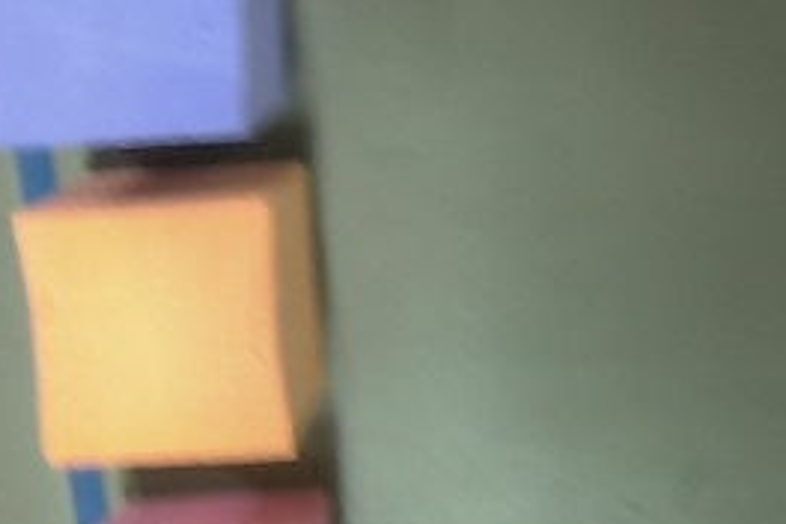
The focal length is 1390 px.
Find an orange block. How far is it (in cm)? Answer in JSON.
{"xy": [171, 278], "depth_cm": 32.3}
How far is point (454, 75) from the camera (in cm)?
36.9
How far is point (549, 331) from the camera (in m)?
0.384
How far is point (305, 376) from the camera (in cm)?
35.9
